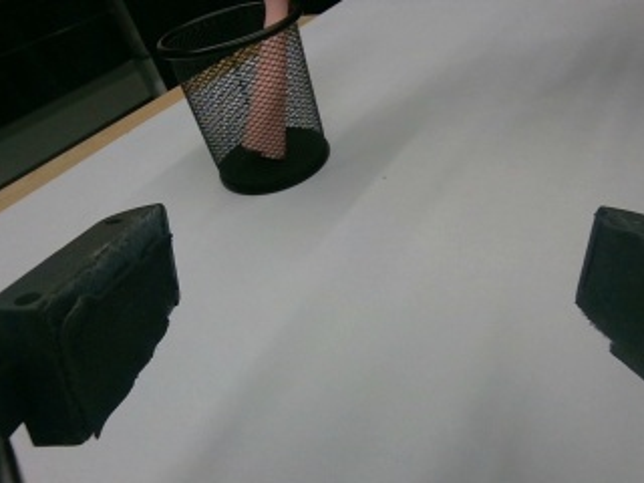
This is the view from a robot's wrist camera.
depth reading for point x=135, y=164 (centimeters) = 38
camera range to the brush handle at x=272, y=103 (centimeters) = 26
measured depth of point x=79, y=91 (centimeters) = 167
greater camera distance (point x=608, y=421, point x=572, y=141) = point x=572, y=141
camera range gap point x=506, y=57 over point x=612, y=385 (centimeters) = 23
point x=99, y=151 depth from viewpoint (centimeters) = 42
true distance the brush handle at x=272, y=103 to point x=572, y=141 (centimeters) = 19
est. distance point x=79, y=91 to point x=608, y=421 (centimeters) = 193
